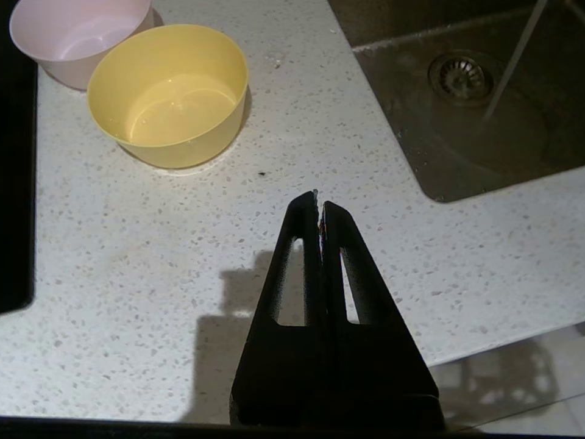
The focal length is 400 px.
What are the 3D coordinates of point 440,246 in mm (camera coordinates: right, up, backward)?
(108, -19, -294)

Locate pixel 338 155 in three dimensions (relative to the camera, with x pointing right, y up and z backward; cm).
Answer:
(3.7, 5.2, -32.8)

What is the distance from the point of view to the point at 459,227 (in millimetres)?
299

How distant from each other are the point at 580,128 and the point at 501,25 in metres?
0.225

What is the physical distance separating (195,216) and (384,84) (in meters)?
0.449

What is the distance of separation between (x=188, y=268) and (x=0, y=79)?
268mm

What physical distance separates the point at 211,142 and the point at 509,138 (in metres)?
0.464

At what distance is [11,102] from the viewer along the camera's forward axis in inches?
13.90

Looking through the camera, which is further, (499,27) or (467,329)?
(499,27)

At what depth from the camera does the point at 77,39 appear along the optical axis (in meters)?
0.383

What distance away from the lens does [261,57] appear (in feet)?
1.209

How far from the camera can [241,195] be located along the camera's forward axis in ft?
1.047

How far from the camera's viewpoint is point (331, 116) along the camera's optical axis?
34.2 centimetres

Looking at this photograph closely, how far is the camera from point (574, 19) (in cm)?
66.6

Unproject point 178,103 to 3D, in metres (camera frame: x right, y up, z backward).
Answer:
(-0.099, 0.102, -0.348)

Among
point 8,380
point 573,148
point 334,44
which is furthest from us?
point 573,148

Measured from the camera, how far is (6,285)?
0.281m

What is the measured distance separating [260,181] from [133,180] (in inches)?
4.21

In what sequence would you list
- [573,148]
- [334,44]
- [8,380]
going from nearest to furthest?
[8,380], [334,44], [573,148]

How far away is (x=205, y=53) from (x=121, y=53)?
0.067 m

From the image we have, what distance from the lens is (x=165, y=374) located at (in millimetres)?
263

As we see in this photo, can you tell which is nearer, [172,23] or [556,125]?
[172,23]
